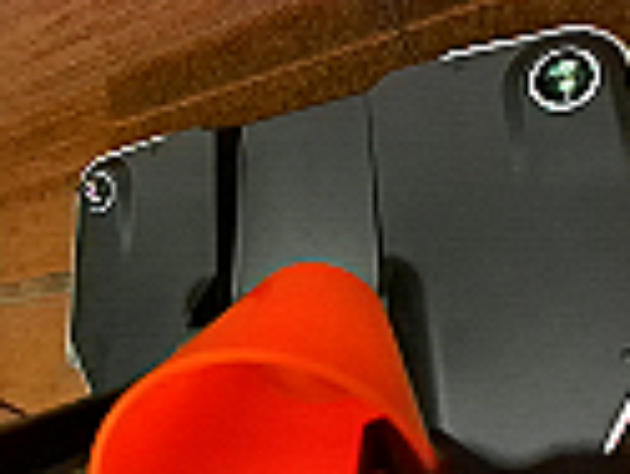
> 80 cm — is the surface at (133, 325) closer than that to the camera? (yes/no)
Yes
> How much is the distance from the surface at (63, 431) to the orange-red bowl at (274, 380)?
Close to 5.5 cm.
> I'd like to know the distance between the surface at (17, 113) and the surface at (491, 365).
roughly 116.8 cm
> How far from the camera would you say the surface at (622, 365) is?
33.8 cm, roughly.
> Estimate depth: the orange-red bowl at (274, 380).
The orange-red bowl at (274, 380) sits about 13.8 cm away.
